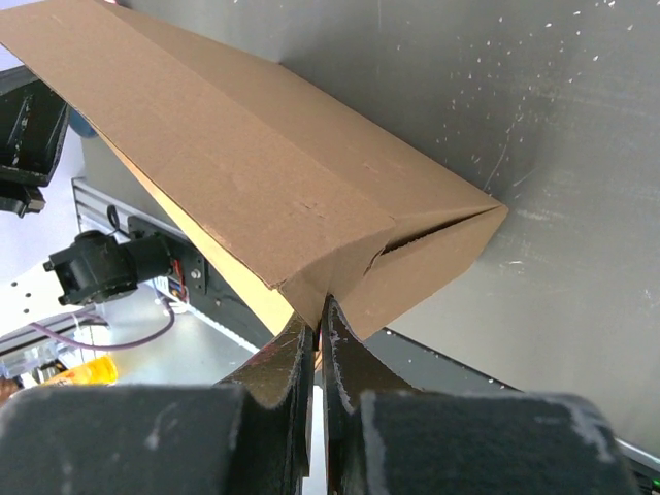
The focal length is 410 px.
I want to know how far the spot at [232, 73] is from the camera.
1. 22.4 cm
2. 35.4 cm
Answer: 1. 22.4 cm
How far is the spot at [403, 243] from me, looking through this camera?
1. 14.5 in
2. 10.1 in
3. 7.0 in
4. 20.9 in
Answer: 3. 7.0 in
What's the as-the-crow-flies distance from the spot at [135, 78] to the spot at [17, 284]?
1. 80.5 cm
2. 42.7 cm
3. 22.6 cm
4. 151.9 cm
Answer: 2. 42.7 cm
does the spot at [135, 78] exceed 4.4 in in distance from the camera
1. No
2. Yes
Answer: 2. Yes
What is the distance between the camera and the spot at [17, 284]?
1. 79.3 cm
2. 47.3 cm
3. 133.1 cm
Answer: 2. 47.3 cm
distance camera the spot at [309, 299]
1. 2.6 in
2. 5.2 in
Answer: 2. 5.2 in
